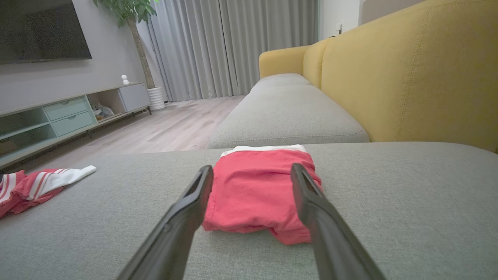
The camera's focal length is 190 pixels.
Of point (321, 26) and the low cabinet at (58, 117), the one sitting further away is point (321, 26).
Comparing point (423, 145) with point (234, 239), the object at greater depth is point (423, 145).
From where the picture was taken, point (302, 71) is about nine feet away.
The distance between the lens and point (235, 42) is eleven feet.
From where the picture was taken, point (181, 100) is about thirteen feet away.
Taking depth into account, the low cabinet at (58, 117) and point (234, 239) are eight feet apart.
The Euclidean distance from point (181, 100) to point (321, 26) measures nine feet.
